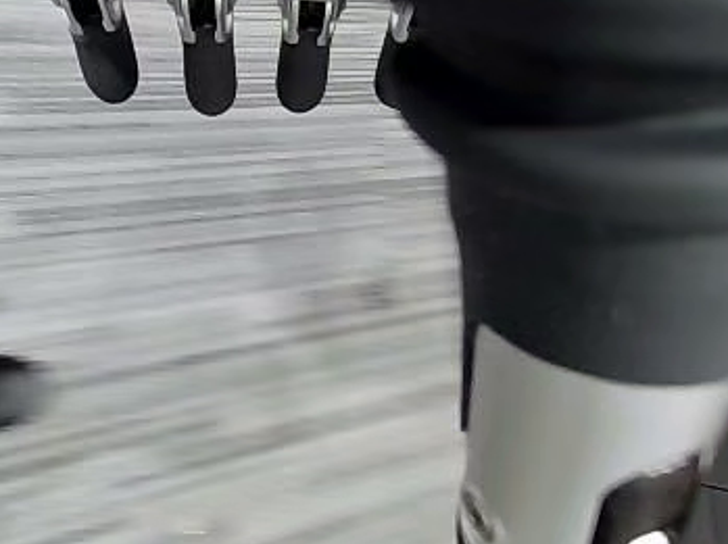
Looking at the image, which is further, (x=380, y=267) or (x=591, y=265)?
(x=380, y=267)

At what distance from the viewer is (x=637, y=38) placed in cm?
6.0

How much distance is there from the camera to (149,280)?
62.0cm

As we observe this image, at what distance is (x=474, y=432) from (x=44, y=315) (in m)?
0.552

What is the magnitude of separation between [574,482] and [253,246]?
23.73 inches

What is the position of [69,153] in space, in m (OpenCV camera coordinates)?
(-0.279, -0.112, 0.589)

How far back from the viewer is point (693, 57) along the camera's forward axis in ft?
0.198

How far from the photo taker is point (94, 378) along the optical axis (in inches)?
23.15

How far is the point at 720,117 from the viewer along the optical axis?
0.214 feet

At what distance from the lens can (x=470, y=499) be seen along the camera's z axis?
114 millimetres

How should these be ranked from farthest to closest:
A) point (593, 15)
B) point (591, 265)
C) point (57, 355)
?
point (57, 355) → point (591, 265) → point (593, 15)

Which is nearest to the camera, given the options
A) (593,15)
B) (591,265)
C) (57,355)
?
(593,15)

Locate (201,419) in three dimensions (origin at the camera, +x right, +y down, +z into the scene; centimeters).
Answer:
(-16.2, 14.6, 64.1)

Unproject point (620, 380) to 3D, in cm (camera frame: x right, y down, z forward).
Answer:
(3.2, 1.3, 8.7)

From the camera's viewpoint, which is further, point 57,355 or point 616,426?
point 57,355

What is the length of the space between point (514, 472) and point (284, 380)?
1.979 feet

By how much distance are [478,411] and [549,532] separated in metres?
0.020

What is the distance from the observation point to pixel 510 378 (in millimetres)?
99

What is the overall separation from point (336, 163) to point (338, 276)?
0.129m

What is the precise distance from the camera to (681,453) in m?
0.094

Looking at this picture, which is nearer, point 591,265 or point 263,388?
point 591,265

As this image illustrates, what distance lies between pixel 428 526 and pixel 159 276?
425 mm

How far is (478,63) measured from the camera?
7.2 cm
